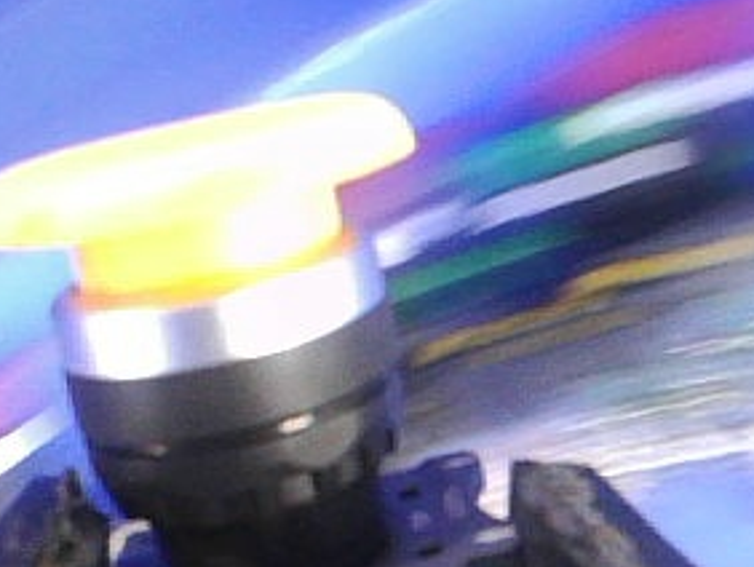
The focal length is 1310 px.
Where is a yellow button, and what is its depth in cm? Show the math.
Location: (196, 207)
Edge pixels: (18, 248), (393, 162)
Span in the image = √((393 - 18)² + (248 - 162)²) = 385 px
Physical span ≈ 2.9 cm
Distance from the camera = focal length × physical span / span in the image = 1310 × 2.9 / 385 = 9.9 cm
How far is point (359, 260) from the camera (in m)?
0.102
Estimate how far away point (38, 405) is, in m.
0.275
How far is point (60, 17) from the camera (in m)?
0.291
